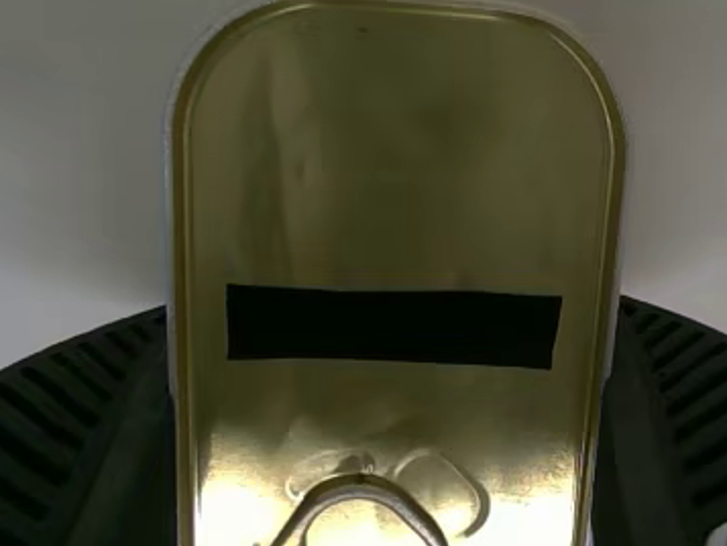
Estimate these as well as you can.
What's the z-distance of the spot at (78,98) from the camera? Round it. 15 centimetres
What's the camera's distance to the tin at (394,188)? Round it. 10 centimetres
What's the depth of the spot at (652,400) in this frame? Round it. 9 centimetres
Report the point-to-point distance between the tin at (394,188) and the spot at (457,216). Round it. 1 centimetre
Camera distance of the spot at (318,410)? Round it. 11 centimetres
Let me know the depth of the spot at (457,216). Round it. 10 centimetres
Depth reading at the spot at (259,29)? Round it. 10 centimetres
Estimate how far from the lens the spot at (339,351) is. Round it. 11 centimetres
